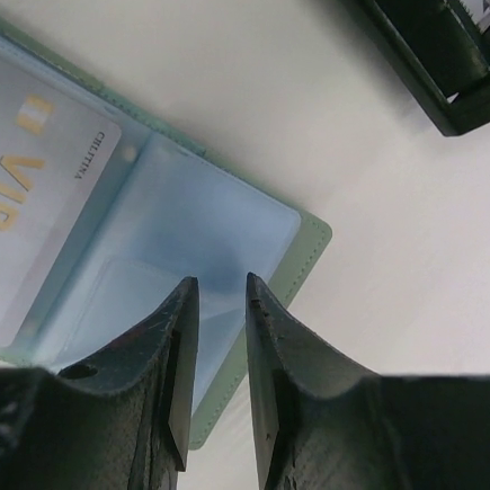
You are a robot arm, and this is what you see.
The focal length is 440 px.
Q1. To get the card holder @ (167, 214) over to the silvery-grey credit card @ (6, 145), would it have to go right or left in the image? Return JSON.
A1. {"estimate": "left"}

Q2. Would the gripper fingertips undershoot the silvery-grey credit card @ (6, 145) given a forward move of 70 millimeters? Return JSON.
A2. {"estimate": false}

